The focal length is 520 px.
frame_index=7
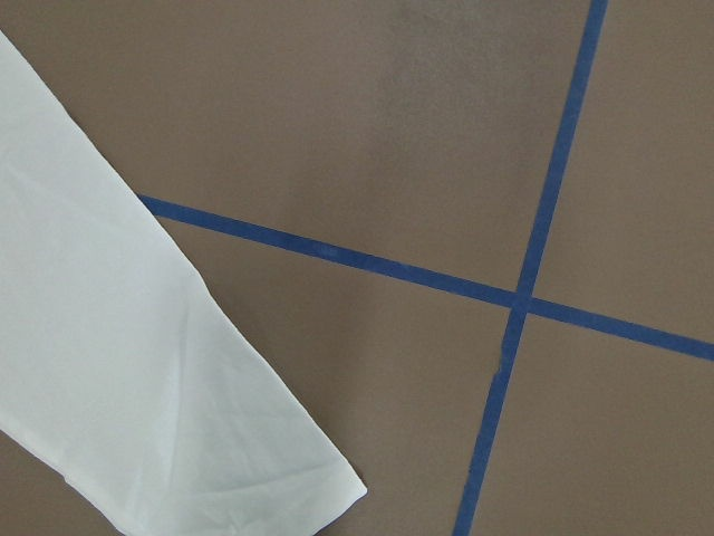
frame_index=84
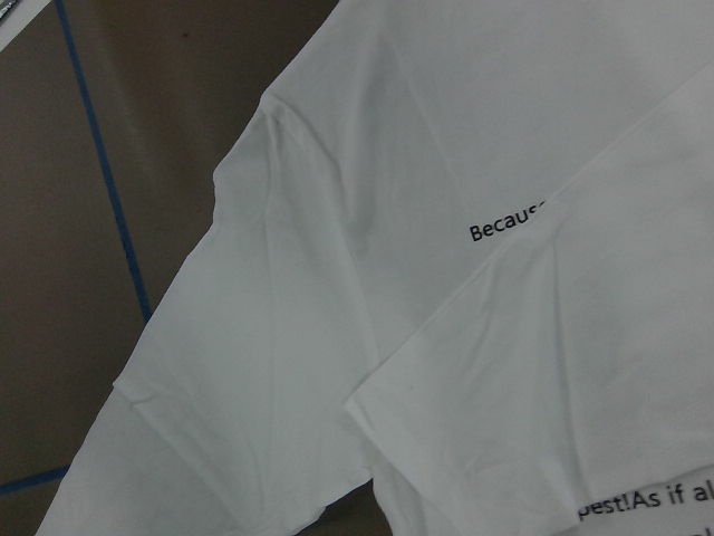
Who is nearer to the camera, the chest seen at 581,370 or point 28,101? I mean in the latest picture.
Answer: the chest seen at 581,370
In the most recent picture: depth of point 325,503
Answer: approx. 34.8cm
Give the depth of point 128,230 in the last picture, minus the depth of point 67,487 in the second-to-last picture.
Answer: 10.7cm
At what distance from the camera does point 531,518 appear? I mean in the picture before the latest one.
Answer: approx. 31.3cm
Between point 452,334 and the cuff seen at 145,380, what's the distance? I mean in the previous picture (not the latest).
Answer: approx. 19.1cm
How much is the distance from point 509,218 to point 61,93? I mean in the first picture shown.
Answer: approx. 29.1cm
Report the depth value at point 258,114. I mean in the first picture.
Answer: approx. 32.1cm
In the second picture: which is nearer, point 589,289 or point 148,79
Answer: point 589,289
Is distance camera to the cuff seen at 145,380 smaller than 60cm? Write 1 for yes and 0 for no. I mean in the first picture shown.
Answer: 1
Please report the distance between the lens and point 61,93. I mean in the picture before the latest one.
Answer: approx. 32.5cm
